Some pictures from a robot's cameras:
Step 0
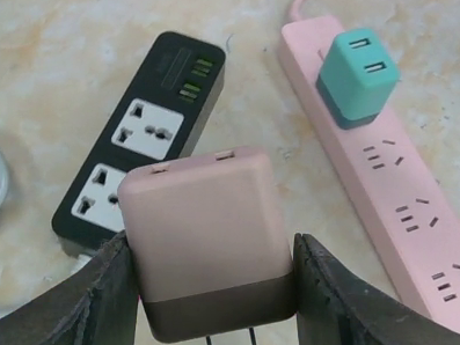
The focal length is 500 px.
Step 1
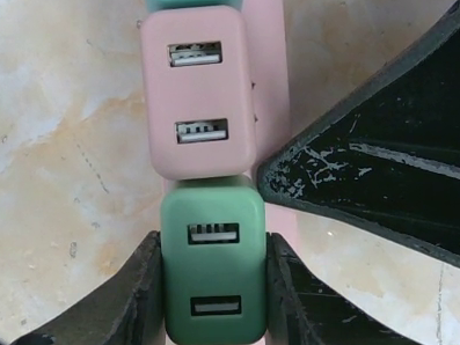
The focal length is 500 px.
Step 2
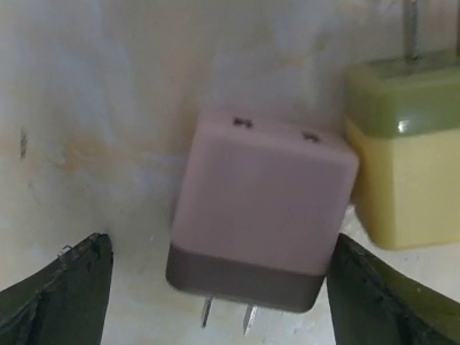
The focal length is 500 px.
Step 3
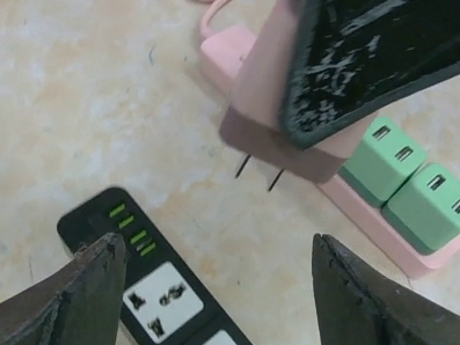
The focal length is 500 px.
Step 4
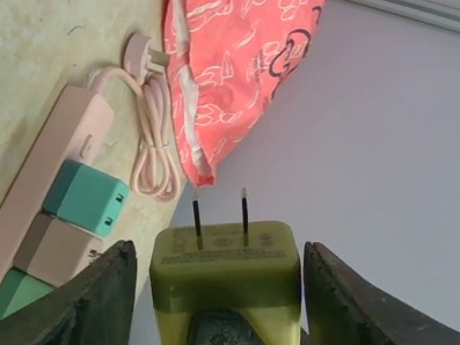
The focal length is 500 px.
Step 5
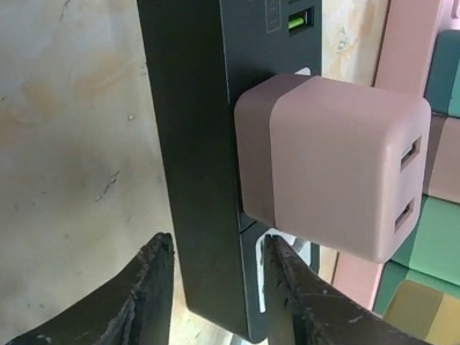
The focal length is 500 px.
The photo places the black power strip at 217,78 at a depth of 134mm.
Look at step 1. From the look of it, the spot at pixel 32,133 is 187mm from the camera.
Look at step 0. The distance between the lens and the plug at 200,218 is 124mm.
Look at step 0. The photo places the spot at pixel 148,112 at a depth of 303mm.
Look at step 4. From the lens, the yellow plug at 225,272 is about 130mm away.
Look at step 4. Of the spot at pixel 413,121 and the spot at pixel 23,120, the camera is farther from the spot at pixel 413,121.
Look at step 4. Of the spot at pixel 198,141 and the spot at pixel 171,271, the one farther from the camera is the spot at pixel 198,141.
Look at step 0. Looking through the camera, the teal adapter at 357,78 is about 276mm away.
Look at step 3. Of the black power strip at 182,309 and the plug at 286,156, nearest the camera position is the plug.
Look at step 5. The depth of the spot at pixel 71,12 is 127mm.
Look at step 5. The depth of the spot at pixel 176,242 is 180mm.
